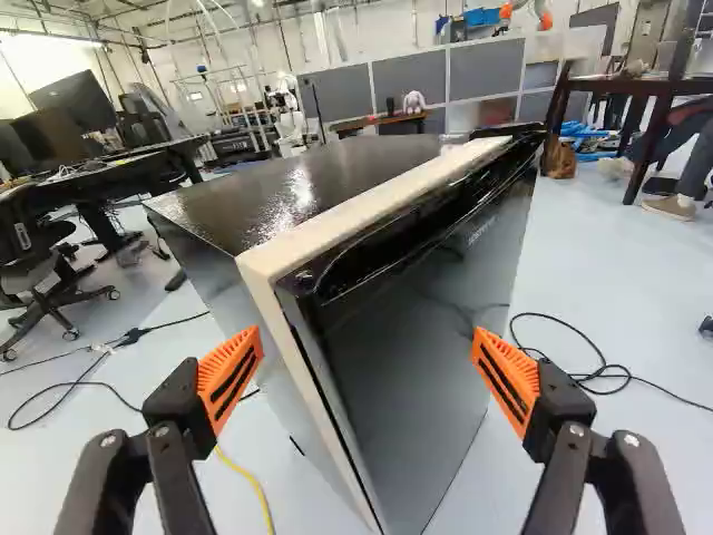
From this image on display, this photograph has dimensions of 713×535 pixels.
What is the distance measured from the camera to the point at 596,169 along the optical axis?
2.521 meters

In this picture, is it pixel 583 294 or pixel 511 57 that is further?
pixel 511 57

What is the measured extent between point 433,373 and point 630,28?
11.115 metres

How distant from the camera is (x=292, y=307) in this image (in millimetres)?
169

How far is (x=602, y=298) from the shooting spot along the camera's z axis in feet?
3.932

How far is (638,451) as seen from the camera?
95mm

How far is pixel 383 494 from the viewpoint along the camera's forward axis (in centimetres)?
34.6

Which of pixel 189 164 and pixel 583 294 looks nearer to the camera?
pixel 583 294

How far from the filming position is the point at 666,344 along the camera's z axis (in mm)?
961

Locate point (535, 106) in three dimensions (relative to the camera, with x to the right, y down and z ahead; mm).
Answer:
(2033, -2122, 3203)

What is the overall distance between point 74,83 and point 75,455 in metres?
1.958

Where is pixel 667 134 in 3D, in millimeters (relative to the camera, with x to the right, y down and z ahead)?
(2342, -1144, 1987)

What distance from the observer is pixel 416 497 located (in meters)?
0.470

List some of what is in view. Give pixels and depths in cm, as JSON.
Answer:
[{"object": "door", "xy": [423, 369], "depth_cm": 31.6}]

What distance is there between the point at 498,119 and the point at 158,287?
391.1 cm

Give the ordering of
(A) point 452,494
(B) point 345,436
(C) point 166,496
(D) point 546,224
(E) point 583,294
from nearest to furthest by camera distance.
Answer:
(C) point 166,496 → (B) point 345,436 → (A) point 452,494 → (E) point 583,294 → (D) point 546,224

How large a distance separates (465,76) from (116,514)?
393.3 cm

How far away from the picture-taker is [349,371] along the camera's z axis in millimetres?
204
